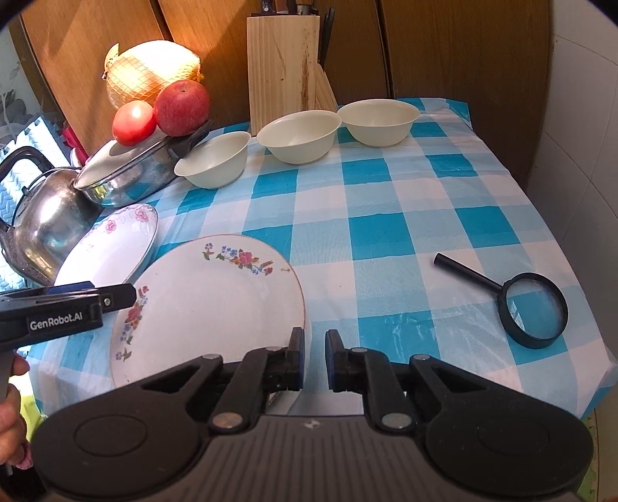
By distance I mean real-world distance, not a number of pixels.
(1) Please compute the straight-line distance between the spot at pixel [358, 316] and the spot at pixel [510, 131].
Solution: 586 mm
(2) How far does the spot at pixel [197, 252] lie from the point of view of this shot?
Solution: 241 mm
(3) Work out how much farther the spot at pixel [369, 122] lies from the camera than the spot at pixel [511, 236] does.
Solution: 156 mm
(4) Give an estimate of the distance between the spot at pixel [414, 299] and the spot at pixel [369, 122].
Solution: 294 mm
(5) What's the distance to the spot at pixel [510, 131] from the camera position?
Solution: 466 mm
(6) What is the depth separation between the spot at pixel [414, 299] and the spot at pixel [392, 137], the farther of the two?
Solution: 126 mm
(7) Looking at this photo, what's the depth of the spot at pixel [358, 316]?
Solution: 208 mm
